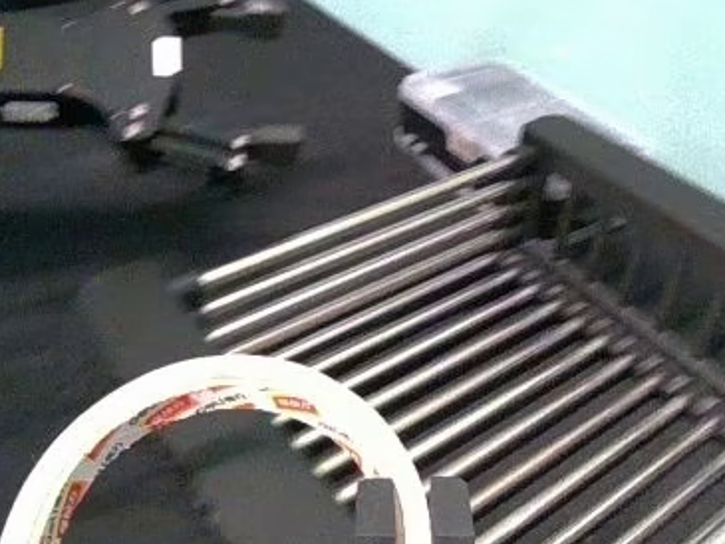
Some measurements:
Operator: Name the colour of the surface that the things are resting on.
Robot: The surface is black.
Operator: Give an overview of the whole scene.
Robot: A dark surface holds a rack of parallel metal rods with a black side piece, and a clear-lidded plastic case sits behind it. A roll of white tape with red and white printing inside its core is in the foreground, by two dark gripper fingers at the bottom edge. Dark mechanical-looking equipment is at the upper left, and a pale turquoise area fills the upper right.
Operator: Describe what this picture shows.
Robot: A roll of white tape is in front of a rack with a row of metal rods, with a clear plastic case and some dark equipment behind them.
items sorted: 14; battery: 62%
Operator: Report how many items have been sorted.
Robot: 14 items have been sorted.
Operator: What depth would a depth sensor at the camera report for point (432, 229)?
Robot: Around 0.397 meters
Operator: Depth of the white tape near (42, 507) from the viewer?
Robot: Around 0.176 meters
